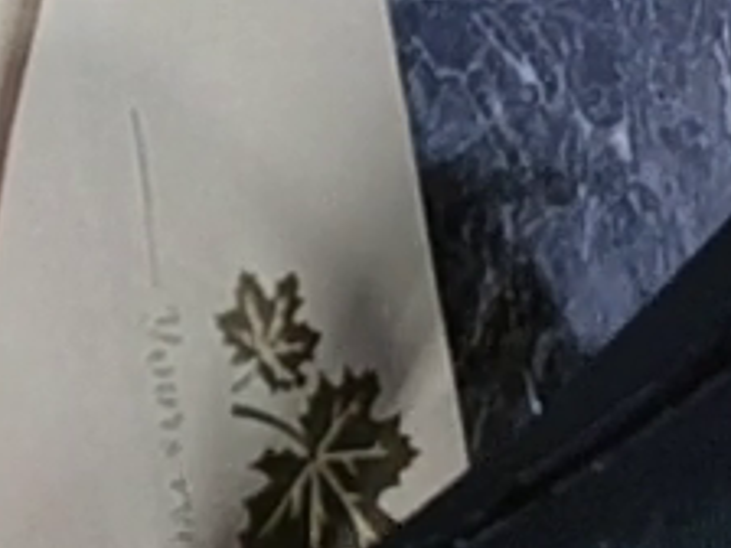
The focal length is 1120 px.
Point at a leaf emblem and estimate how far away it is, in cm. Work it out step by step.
Location: (265, 337)
Edge pixels: (246, 272), (288, 385)
Size in the image = √((288 - 246)² + (385 - 272)²) = 121 px
Actual size ≈ 1.1 cm
Distance from the camera = focal length × actual size / size in the image = 1120 × 1.1 / 121 = 10.2 cm
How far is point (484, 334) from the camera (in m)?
0.12
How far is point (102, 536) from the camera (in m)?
0.09
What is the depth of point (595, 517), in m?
0.08
